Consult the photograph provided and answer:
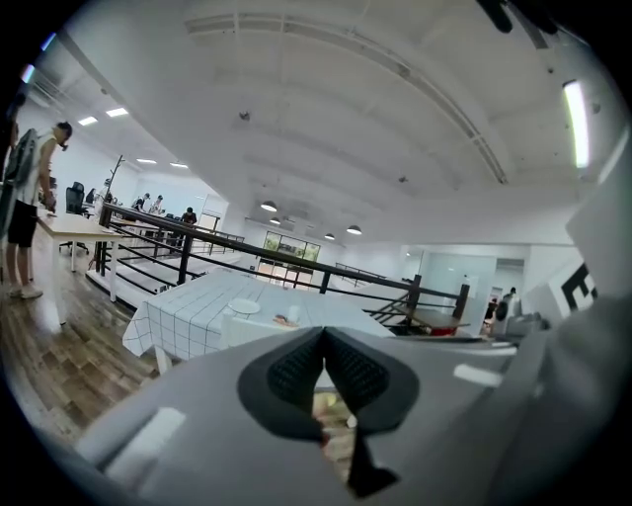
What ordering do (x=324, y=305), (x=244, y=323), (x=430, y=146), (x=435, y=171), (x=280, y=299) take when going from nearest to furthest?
(x=244, y=323)
(x=280, y=299)
(x=324, y=305)
(x=430, y=146)
(x=435, y=171)

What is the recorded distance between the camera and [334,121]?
7.306ft

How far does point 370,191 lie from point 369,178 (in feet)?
1.93

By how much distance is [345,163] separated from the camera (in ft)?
11.03

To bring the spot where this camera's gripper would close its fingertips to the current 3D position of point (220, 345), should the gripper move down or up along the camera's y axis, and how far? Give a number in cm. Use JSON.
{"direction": "down", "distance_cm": 26.4}

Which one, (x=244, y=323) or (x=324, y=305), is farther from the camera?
(x=324, y=305)

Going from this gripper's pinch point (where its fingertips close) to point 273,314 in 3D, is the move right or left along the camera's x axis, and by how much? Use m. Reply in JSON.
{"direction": "left", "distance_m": 0.232}

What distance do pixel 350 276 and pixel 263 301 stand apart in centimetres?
98.2

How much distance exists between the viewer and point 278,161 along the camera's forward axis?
12.181 feet

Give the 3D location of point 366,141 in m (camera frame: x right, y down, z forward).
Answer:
(0.945, -2.249, 2.533)

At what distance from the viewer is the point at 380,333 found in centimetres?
74.4

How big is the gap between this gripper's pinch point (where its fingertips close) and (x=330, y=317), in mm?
782

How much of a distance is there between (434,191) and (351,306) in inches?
159.34

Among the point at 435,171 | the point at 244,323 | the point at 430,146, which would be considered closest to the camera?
the point at 244,323

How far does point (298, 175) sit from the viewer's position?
13.881 ft

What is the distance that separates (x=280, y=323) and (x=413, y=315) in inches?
61.99

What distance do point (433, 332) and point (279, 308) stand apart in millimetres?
2245

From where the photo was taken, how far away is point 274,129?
8.638ft

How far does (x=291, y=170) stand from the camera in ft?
13.28

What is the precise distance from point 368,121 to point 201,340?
335.8 cm

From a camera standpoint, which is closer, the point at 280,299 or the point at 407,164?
the point at 280,299

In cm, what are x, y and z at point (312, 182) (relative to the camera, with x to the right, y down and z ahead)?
(-24.0, -224.3, 446.7)

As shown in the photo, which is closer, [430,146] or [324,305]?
[324,305]

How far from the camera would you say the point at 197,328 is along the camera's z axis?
0.39 meters

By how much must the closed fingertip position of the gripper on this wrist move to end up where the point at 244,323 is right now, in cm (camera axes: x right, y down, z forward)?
(-22.9, 15.4, 27.4)

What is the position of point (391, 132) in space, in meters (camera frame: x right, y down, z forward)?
(1.308, -2.201, 2.137)
